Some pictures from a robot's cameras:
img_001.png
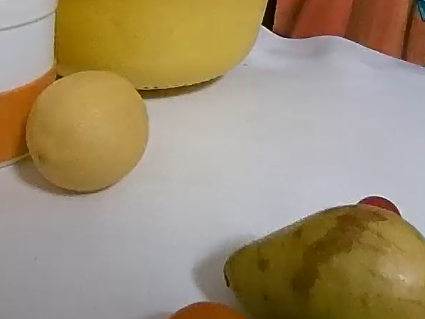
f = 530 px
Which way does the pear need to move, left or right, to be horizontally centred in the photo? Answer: Left
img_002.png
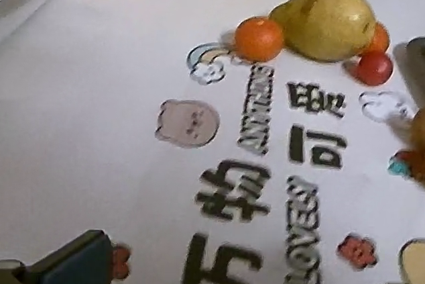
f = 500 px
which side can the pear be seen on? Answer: Right
